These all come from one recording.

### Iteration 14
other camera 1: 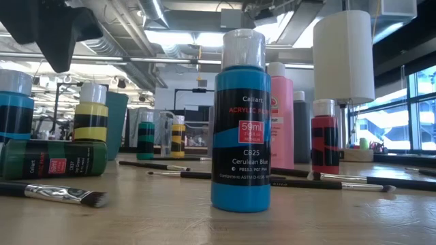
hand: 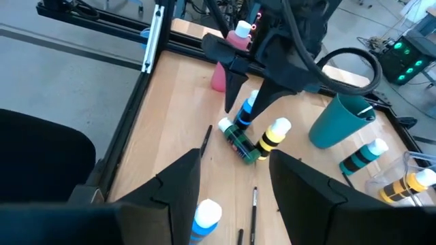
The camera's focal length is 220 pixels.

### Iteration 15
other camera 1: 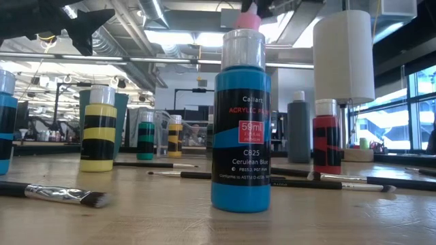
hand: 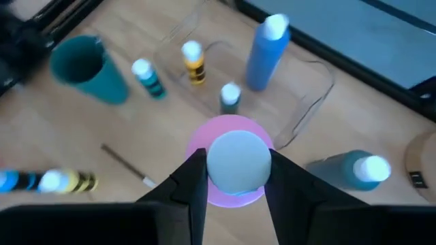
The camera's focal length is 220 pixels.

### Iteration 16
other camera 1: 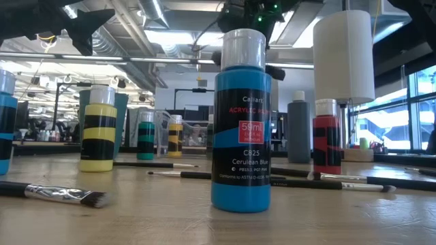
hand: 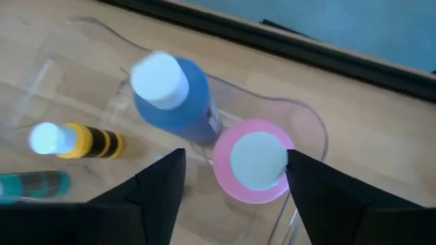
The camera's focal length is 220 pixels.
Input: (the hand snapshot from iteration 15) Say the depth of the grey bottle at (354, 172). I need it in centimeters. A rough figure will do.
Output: 26 cm
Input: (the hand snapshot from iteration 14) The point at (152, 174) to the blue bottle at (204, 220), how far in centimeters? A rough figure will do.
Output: 15 cm
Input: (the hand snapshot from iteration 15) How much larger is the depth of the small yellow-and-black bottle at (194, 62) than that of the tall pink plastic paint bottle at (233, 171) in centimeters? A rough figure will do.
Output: 28 cm
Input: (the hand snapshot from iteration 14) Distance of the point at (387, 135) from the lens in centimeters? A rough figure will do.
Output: 63 cm
